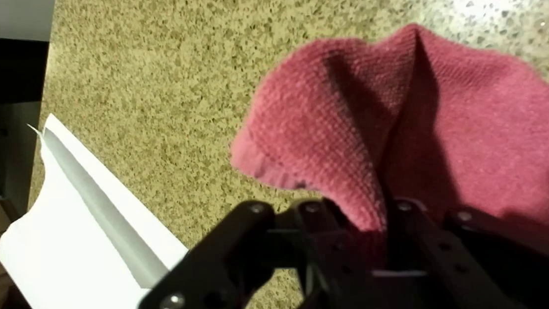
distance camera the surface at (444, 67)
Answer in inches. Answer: The depth is 6.6 in.
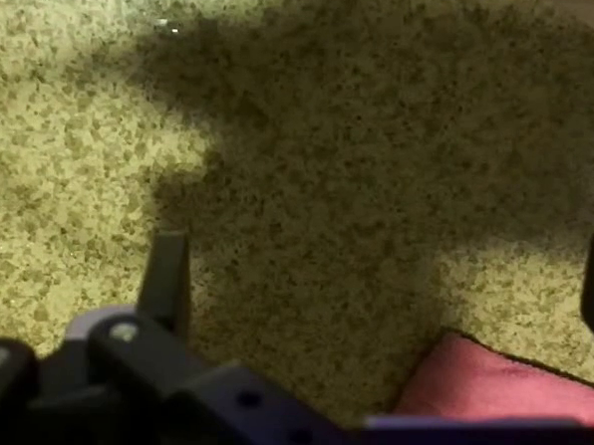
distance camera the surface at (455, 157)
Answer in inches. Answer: The depth is 14.5 in.
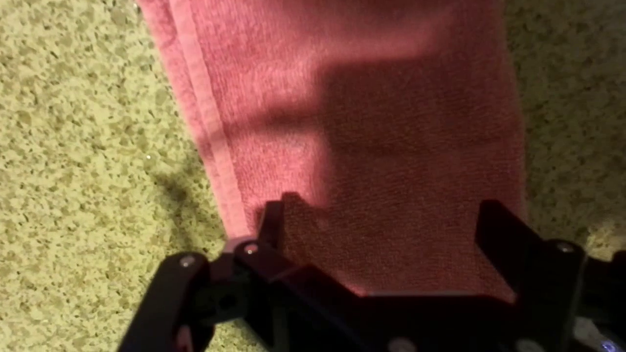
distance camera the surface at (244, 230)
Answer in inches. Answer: The depth is 7.5 in.
